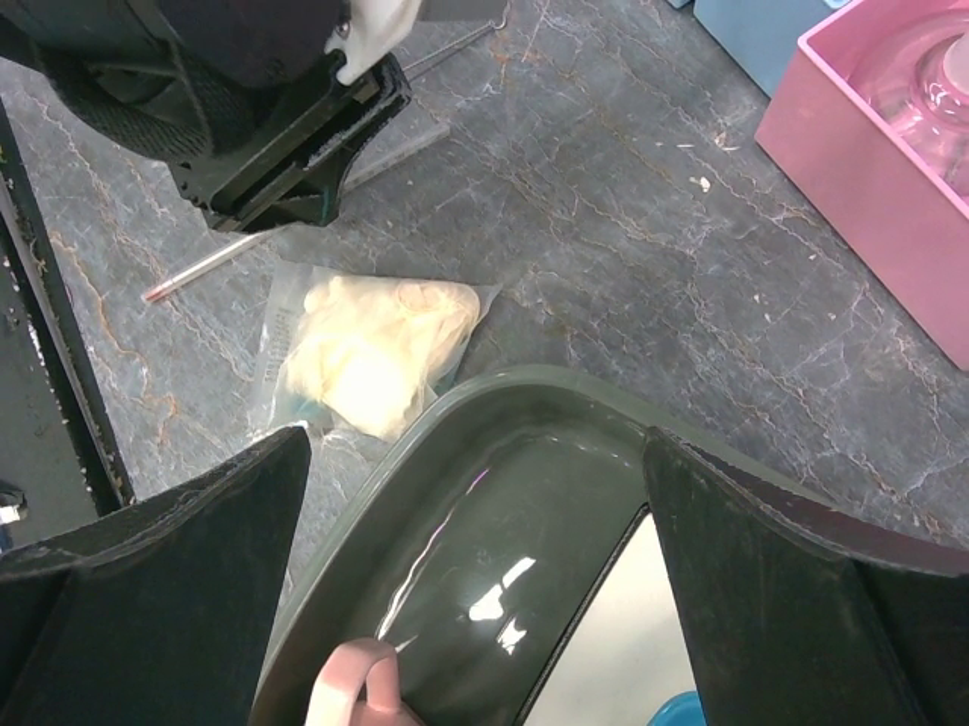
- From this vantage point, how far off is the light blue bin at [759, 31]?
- Roughly 10.8 inches.
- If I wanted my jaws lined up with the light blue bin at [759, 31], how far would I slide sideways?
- Right by 5.2 inches.
